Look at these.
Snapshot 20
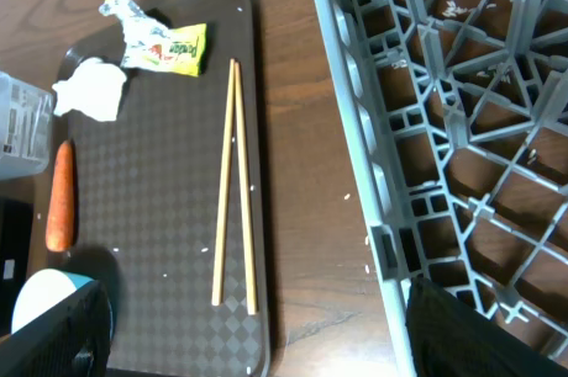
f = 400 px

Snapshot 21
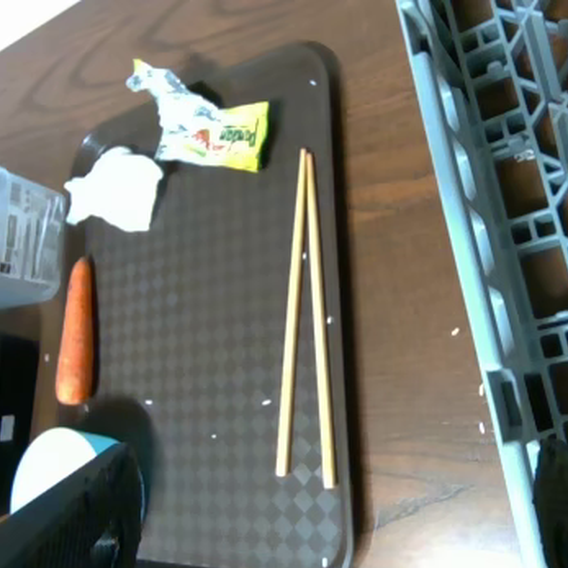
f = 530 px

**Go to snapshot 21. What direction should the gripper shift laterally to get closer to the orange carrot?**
Left.

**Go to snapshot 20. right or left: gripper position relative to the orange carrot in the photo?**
Right.

